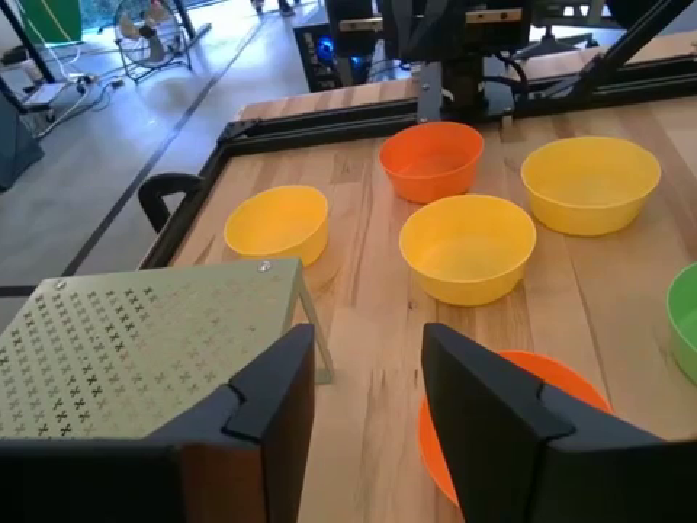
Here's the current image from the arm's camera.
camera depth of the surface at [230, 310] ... 29.6 cm.
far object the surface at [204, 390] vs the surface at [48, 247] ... The surface at [48, 247].
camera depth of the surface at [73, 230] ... 248.0 cm.
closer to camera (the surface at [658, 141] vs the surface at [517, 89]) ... The surface at [658, 141].
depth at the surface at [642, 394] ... 34.1 cm.
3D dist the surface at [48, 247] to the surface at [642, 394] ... 273.8 cm.
